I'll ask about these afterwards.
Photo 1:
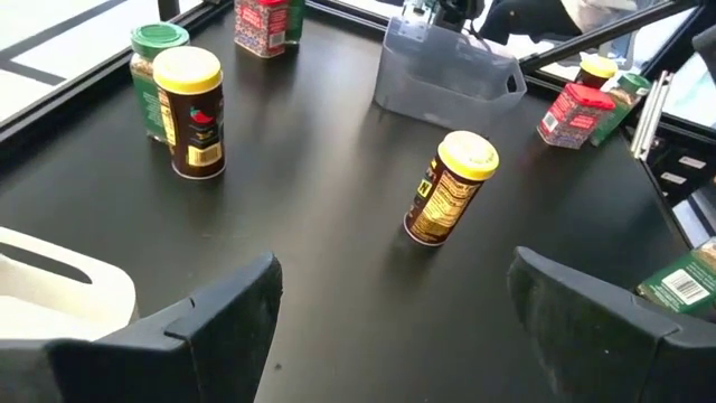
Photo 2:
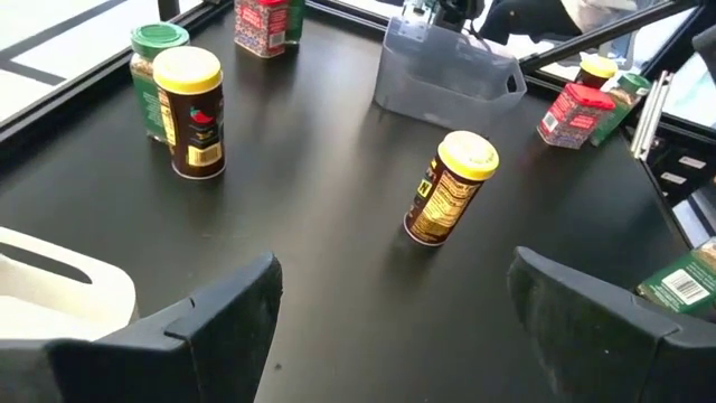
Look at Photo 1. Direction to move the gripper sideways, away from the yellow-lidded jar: left.
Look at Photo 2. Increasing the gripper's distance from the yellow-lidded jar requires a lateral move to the left.
